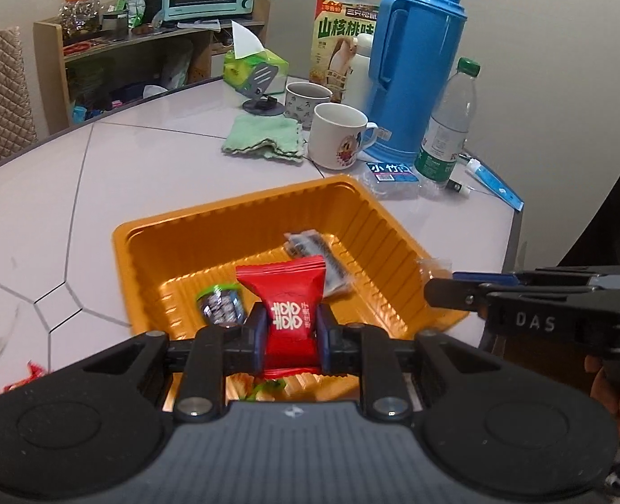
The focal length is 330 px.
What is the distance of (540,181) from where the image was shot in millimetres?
920

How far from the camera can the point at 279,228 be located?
369mm

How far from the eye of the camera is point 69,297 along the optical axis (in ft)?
0.919

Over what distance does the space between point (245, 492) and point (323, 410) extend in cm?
2.5

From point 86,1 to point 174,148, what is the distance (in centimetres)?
90.2

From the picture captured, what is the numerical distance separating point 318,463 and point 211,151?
0.514 metres

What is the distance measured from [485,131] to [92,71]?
1.533 m

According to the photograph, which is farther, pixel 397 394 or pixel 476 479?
pixel 397 394

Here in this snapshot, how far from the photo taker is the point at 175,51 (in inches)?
44.07

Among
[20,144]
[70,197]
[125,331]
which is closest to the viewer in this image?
[125,331]

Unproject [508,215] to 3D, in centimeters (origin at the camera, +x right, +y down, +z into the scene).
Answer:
(36.9, -6.1, 54.0)

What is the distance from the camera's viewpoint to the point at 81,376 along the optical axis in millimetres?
62

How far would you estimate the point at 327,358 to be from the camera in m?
0.104

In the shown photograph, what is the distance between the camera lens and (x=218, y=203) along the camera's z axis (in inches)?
12.56

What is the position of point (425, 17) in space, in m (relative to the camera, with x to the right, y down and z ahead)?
(0.179, -0.345, 0.389)

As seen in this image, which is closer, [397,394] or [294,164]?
[397,394]

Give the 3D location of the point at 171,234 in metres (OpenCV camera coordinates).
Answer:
(-0.131, -0.015, 0.299)

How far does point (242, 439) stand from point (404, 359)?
0.197ft

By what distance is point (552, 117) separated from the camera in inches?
30.74

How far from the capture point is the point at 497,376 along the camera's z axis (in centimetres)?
6.7

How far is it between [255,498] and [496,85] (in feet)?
3.771

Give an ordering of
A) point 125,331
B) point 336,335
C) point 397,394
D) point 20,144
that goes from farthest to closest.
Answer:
point 20,144, point 125,331, point 336,335, point 397,394

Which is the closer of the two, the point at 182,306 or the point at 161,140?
the point at 182,306
